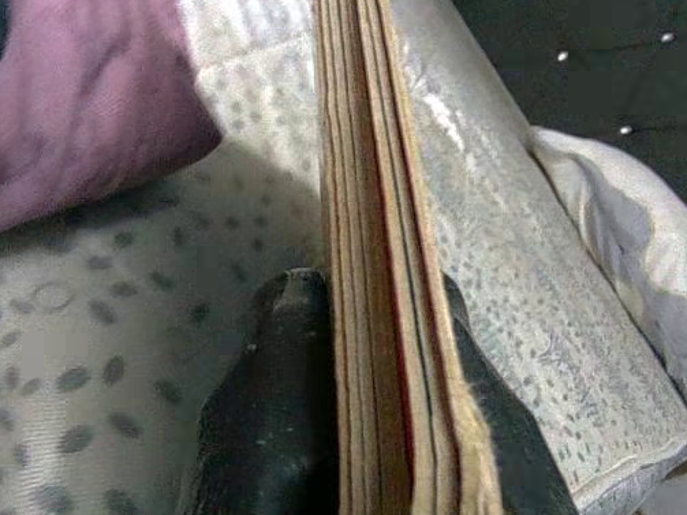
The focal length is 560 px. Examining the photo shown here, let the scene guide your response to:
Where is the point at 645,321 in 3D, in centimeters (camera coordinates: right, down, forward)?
(44.4, 9.5, 84.4)

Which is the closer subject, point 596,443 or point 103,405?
point 103,405

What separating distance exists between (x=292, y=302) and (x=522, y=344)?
30.7 centimetres

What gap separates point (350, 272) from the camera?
7.0 cm

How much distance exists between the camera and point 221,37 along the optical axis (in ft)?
0.859

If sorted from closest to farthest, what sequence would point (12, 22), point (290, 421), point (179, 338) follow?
point (290, 421) < point (12, 22) < point (179, 338)

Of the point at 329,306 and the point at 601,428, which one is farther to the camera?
the point at 601,428

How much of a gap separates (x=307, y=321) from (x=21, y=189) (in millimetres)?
71

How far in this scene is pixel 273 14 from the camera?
0.327 meters

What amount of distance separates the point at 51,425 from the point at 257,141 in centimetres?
15.4

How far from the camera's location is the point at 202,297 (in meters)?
0.158

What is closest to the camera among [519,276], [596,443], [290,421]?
[290,421]

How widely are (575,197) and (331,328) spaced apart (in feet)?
2.974

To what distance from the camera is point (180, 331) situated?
0.473ft

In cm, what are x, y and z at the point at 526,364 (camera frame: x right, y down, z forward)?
(11.1, 6.5, 34.4)

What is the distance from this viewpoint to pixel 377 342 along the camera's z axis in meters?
0.063

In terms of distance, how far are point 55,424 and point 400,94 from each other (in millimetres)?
91

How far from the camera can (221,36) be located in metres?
0.263

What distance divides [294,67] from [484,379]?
0.896 ft

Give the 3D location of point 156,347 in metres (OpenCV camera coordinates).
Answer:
(-0.047, 0.022, 0.135)

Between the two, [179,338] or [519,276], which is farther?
[519,276]

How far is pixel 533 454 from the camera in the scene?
6.2cm

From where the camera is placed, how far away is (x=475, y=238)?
0.411m
